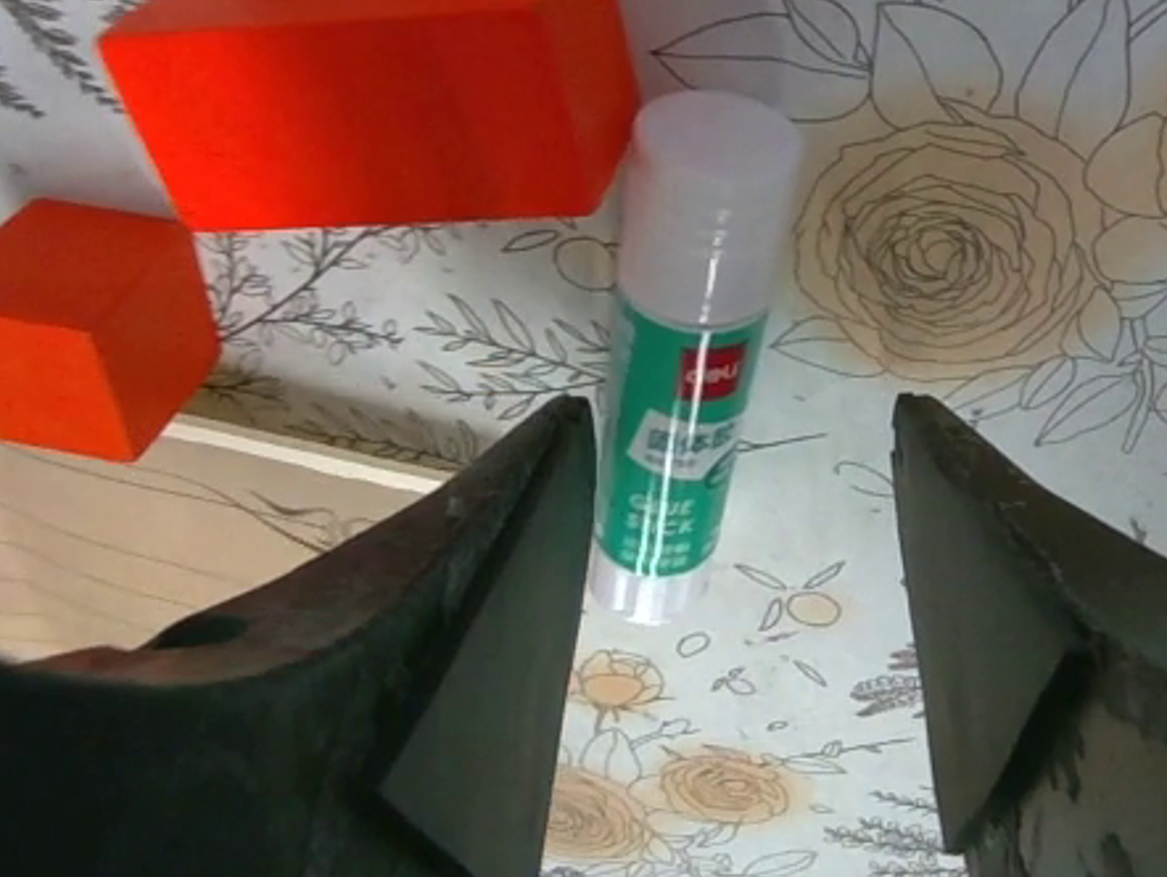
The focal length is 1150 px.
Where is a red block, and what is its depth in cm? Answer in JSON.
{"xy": [384, 83], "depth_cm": 11.5}
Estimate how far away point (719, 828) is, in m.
0.24
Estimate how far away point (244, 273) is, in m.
0.17
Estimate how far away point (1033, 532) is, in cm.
9.6
